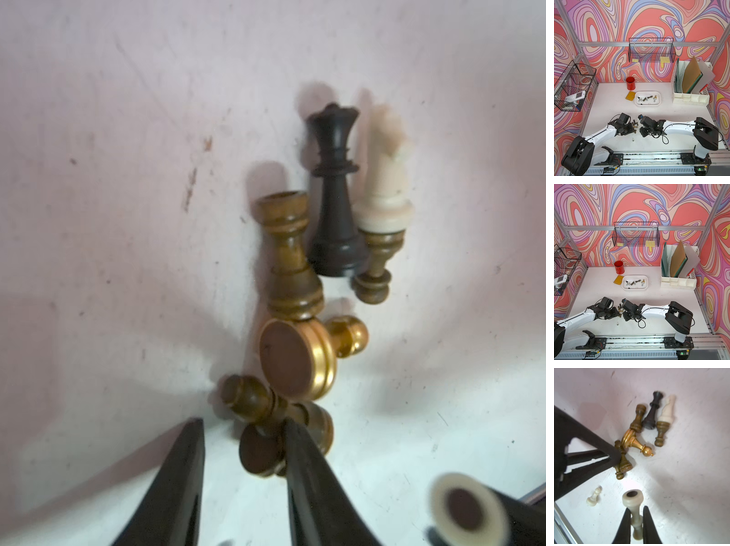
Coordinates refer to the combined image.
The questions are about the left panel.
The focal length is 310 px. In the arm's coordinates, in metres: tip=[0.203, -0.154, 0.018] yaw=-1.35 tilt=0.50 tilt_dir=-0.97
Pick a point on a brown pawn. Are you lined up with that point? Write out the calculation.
Brown pawn: pixel (257, 453)
Where the gripper would land: (230, 421)
Gap right in the image ≈ 0.006 m
Gap up in the image ≈ -0.006 m
Image right, in the arm's axes = (cos(yaw), sin(yaw)) = (cos(-1.35), sin(-1.35)) = (0.219, -0.976)
Image up, in the arm's axes = (-sin(yaw), cos(yaw)) = (0.976, 0.219)
Move = gap right × image right + gap up × image up = 0.006 × (0.219, -0.976) + (-0.006) × (0.976, 0.219) = (-0.005, -0.007) m
Target = tip + move = (0.203, -0.154) + (-0.005, -0.007) = (0.198, -0.161) m
Length of the move = √((-0.005)² + (-0.007)²) = 0.009 m
Lined up (within 0.02 m)? 0.009 < 0.02, so yes
